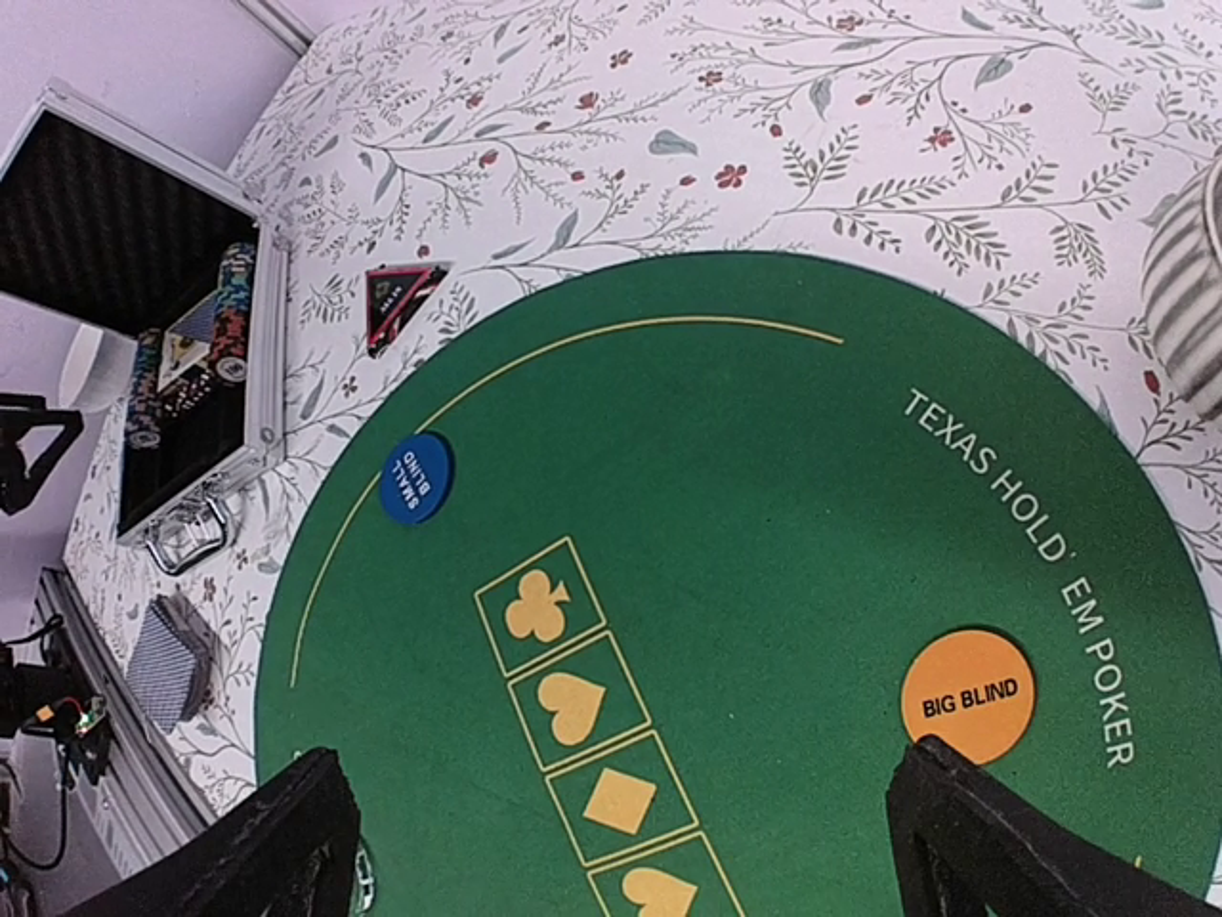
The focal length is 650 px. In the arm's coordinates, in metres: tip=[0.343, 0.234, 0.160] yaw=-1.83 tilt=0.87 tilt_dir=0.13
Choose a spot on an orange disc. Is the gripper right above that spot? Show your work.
Orange disc: pixel (969, 686)
Going straight down, the gripper lands at: (788, 718)
Error right in the image ≈ 0.066 m
Error up in the image ≈ 0.004 m
Image right, in the arm's axes = (cos(yaw), sin(yaw)) = (cos(-1.83), sin(-1.83)) = (-0.256, -0.967)
Image up, in the arm's axes = (-sin(yaw), cos(yaw)) = (0.967, -0.256)
Move = error right · image right + error up · image up = 0.066 · (-0.256, -0.967) + 0.004 · (0.967, -0.256) = (-0.013, -0.065) m
Target = tip + move = (0.343, 0.234) + (-0.013, -0.065) = (0.330, 0.169) m
Length of the move = √((-0.013)² + (-0.065)²) = 0.066 m
Lined up (within 0.02 m)? 0.066 ≥ 0.02, so no
